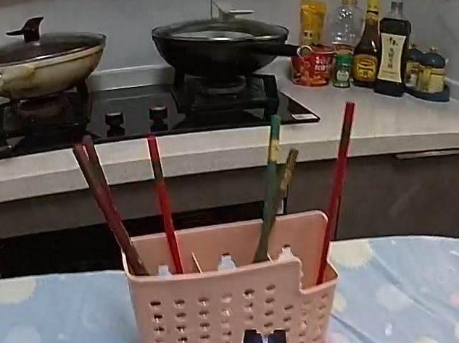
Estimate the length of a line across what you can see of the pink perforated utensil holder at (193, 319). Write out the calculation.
Actual size ≈ 17.7 cm
Edge pixels: (136, 320), (336, 284)
Apparent size = √((336 - 136)² + (320 - 284)²) = 203 px
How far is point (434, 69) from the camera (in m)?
1.152
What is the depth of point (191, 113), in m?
0.946
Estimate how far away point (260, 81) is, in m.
1.047
